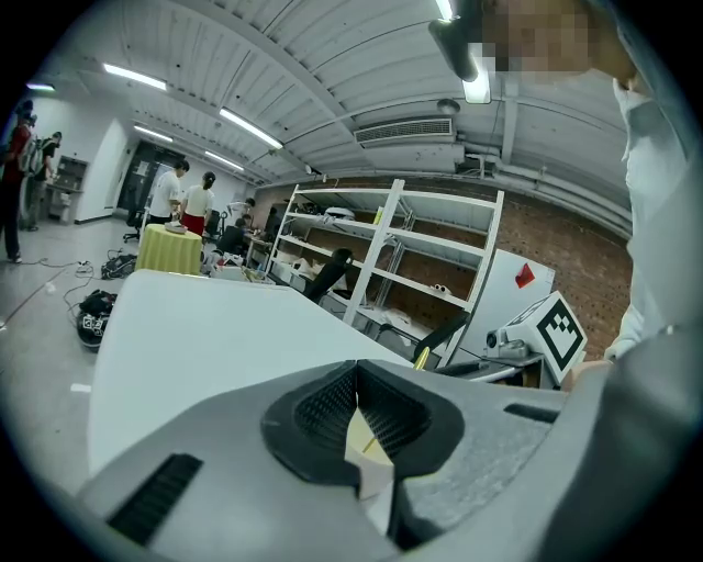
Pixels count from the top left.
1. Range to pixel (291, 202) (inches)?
108.7 in
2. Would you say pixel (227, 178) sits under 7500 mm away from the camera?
yes
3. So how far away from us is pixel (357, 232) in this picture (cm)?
234.6 cm
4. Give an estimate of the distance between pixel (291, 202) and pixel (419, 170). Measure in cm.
218.3 cm
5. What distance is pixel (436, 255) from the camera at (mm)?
1855 mm
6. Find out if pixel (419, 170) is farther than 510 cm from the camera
no
